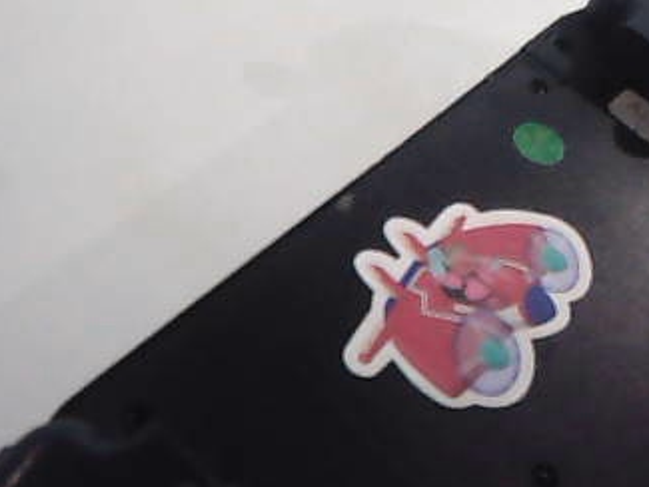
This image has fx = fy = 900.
> Quick one: depth of the surface at [474, 200]? No need to be exact.
Roughly 17 cm.
> what is distance of the surface at [86, 410] to the camera
No need to be exact.
I'd say 13 cm.
> Can you see whether the surface at [192, 134] or the surface at [294, 470] is farther from the camera?
The surface at [192, 134] sits farther back.
> Calculate the distance from the surface at [148, 350] to the surface at [192, 134]. No need to be exact.
It comes to 6 cm.
> Kindly provide the distance between the surface at [86, 410] and the surface at [474, 200]. No need to be exact.
approx 8 cm
> Give the depth of the surface at [324, 28] relative to the camera. No need to be exact.
Looks like 21 cm.
> Can you tell me which is farther away, the surface at [148, 350] or the surface at [268, 112]?
It's the surface at [268, 112].
